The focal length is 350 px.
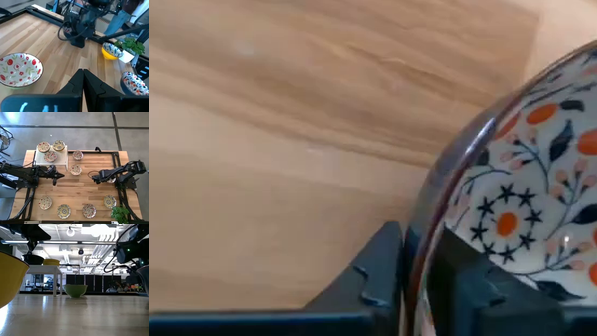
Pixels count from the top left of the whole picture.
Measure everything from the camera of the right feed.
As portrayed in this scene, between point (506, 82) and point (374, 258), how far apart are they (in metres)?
0.090

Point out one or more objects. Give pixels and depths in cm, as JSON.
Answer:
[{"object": "mini bowl", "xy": [570, 164], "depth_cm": 12.3}]

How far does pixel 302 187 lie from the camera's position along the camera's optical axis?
0.119m

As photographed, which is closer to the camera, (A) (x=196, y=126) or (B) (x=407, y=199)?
(A) (x=196, y=126)

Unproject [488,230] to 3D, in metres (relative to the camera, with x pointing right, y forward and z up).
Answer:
(0.042, 0.125, -0.023)

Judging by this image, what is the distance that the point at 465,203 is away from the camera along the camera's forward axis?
12.0 centimetres

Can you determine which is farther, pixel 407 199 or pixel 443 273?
pixel 407 199

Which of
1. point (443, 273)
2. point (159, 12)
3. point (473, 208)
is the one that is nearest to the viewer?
point (443, 273)

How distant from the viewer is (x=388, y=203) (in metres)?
0.128

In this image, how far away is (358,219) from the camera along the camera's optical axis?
0.126m

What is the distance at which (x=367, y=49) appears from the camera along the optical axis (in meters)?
0.116

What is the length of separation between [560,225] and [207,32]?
13.6 centimetres

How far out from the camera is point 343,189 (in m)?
0.123

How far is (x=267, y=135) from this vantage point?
0.113 metres

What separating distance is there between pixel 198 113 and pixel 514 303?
0.099m

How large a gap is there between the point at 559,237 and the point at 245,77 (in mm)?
123

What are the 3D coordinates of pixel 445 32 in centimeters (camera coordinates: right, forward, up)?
(2.5, 12.2, 4.7)

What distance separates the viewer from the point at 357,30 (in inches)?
4.50
